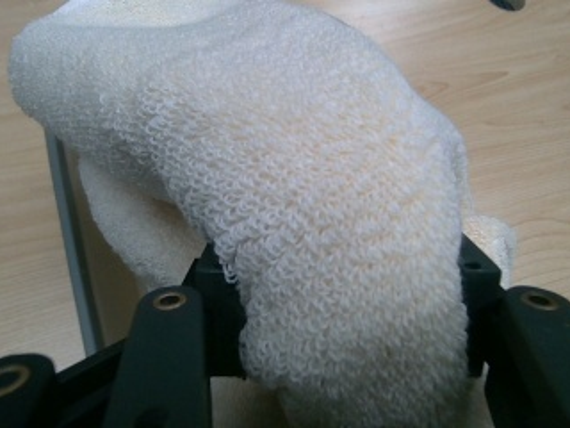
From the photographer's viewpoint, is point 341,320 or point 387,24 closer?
point 341,320

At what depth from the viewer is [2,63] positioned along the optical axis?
12.62 inches

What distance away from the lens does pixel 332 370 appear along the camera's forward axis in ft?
0.210

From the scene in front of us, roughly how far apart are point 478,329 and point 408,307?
0.068 feet

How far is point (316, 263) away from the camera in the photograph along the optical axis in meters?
0.066

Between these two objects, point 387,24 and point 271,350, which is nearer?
point 271,350

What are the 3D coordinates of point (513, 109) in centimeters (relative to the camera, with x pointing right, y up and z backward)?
(21.8, 9.9, -36.4)

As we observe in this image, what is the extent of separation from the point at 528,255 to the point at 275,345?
30.6 cm

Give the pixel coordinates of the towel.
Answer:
(312,168)

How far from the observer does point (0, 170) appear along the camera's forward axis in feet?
0.926

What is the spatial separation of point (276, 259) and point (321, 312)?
0.012 metres

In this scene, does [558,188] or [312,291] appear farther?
[558,188]

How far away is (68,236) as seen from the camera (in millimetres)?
177

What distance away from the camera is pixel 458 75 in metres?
0.373

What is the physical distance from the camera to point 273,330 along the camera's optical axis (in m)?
0.068

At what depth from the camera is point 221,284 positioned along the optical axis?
7.5 centimetres

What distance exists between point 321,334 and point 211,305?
0.024 metres

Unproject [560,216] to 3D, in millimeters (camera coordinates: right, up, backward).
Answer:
(233, -2, -322)
